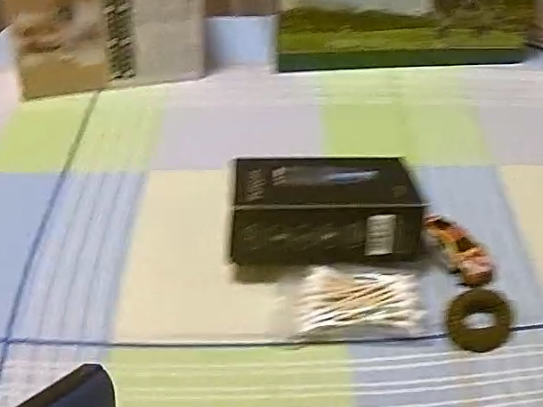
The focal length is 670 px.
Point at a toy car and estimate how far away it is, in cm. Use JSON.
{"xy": [456, 245], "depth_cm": 45.8}
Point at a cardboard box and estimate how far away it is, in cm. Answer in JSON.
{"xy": [105, 4], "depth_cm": 54.8}
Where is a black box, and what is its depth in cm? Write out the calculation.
Location: (312, 209)
Edge pixels: (231, 211), (424, 211)
Apparent size = 424 - 231 = 193 px
True size: about 12.2 cm
Distance = focal length * true size / apparent size = 670 * 12.2 / 193 = 42.4 cm
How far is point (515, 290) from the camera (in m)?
0.453
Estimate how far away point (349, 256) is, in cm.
43.2
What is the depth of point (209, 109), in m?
0.595
